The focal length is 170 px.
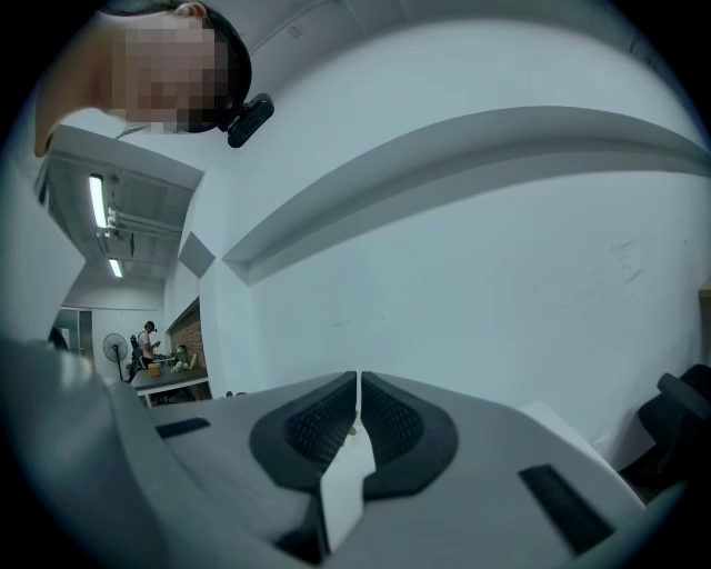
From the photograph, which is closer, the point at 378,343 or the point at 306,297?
the point at 378,343

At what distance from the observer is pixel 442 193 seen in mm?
446

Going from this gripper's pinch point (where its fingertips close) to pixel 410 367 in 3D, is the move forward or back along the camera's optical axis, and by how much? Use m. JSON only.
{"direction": "forward", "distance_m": 0.351}

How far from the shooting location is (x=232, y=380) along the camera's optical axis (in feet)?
2.16

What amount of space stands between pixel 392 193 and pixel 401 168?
0.292ft

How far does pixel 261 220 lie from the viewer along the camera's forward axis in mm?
587

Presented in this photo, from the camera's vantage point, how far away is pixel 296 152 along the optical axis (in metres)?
0.54

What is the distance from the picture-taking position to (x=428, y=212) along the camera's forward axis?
1.523ft

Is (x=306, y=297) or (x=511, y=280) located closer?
(x=511, y=280)

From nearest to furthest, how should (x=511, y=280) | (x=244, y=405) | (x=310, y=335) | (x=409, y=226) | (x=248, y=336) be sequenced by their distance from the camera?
(x=244, y=405)
(x=511, y=280)
(x=409, y=226)
(x=310, y=335)
(x=248, y=336)

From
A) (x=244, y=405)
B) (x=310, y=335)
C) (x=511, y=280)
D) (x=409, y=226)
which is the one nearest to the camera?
(x=244, y=405)

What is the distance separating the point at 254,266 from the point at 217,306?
0.29 m

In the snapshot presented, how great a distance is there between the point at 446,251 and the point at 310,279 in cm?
49.1

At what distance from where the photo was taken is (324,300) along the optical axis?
0.61 m

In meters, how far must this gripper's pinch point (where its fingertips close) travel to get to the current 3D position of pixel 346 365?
0.50

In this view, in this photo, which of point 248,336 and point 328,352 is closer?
point 328,352

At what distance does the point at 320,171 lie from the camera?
1.505 feet

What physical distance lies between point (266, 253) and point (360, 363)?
710mm

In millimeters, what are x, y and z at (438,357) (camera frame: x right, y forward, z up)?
(226, 426, -198)

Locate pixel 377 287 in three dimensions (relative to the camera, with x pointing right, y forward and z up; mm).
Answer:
(61, 524, -1)

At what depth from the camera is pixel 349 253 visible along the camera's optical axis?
577 mm

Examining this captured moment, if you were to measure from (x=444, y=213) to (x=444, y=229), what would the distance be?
5.0 cm

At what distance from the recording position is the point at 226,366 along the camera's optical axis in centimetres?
65.6

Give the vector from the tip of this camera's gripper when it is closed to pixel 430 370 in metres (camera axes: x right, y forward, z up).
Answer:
(0.216, 0.325, -0.188)

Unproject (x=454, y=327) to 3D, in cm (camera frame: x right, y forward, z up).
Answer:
(26.4, 41.3, -11.0)

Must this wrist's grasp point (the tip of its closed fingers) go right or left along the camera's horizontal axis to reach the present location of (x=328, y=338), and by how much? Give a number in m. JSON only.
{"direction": "left", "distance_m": 0.101}

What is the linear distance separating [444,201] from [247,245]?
845 millimetres
